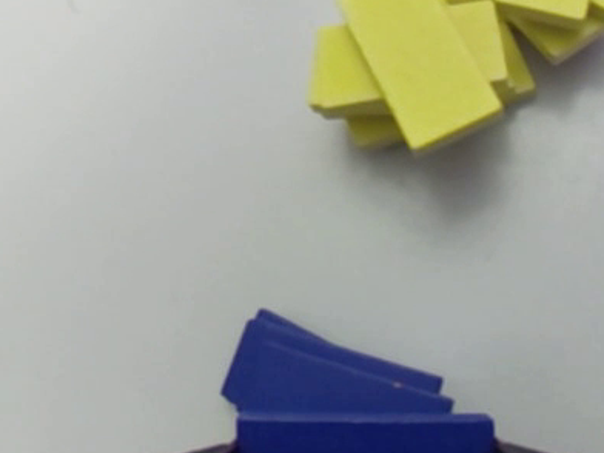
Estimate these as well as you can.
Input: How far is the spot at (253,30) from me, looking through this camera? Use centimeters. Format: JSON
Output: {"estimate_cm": 20.1}
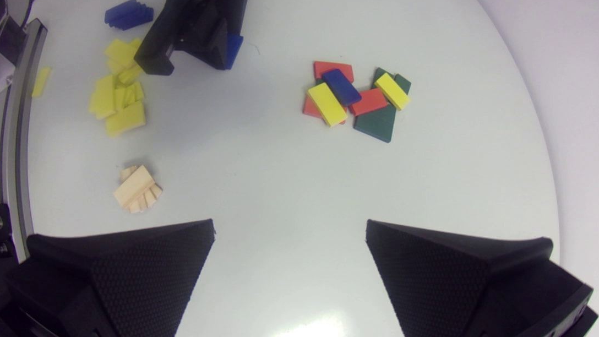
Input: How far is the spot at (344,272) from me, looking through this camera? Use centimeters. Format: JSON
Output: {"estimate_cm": 22.1}
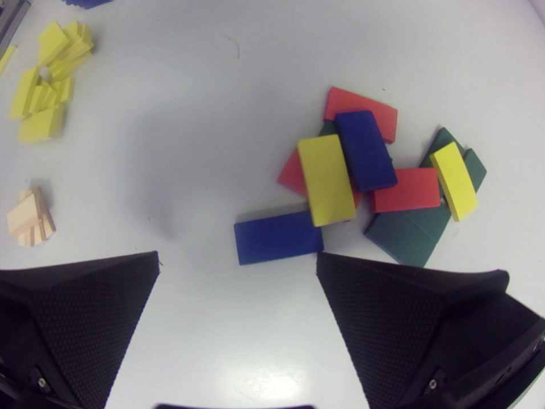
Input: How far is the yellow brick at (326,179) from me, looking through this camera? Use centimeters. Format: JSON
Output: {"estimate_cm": 12.1}
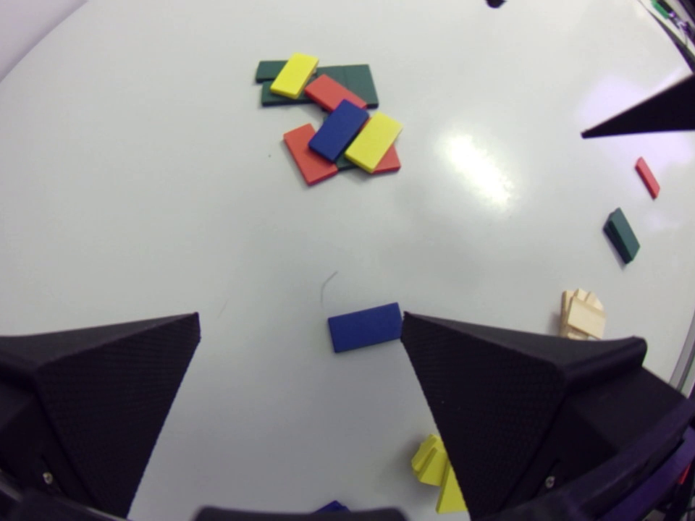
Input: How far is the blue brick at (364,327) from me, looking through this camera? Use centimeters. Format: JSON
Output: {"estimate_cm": 18.7}
